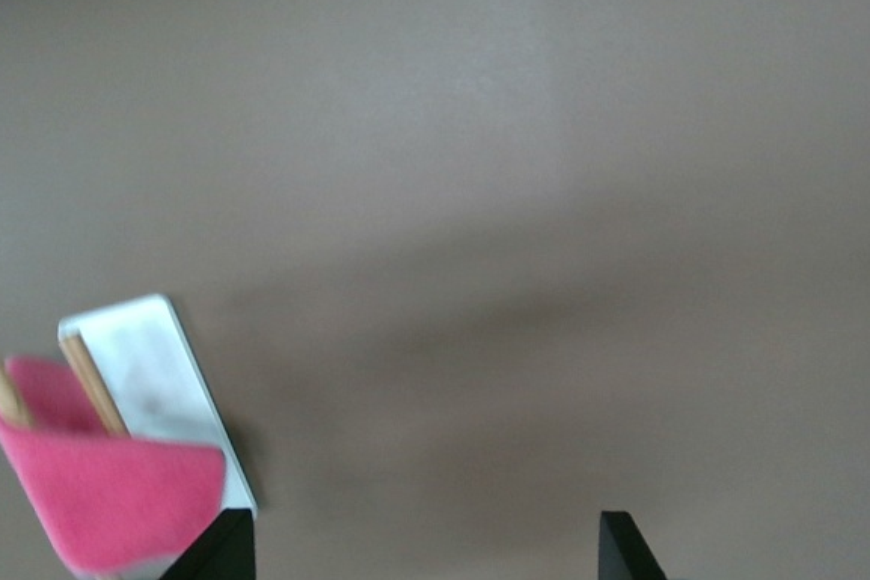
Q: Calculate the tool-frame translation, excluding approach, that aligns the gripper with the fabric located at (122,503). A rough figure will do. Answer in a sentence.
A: The in-plane displacement from the gripper axis to the fabric located at (122,503) amounts to 26 centimeters left and 12 centimeters down.
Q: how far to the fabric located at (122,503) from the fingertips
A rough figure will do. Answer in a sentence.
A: Distance from the claw tips to the fabric is estimated at 40 centimeters.
